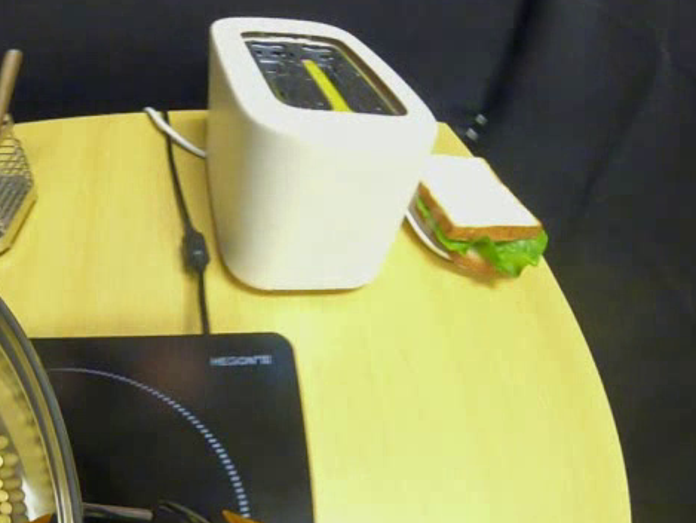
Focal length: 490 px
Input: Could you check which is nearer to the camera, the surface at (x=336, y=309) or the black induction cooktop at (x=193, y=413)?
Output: The black induction cooktop at (x=193, y=413)
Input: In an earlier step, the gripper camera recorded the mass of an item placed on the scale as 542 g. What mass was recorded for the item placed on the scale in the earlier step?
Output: 542 g
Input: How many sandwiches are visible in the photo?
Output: One sandwich
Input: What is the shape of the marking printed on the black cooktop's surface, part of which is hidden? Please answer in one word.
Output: Circle
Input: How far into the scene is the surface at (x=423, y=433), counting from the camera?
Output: 316 millimeters
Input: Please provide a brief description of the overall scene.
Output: A light wooden table with a curved edge holds a white appliance with an open top, a sandwich with green lettuce, and a black cooktop. Parts of a metal pan and a wire basket are visible at the left side. The background behind the table is dark.
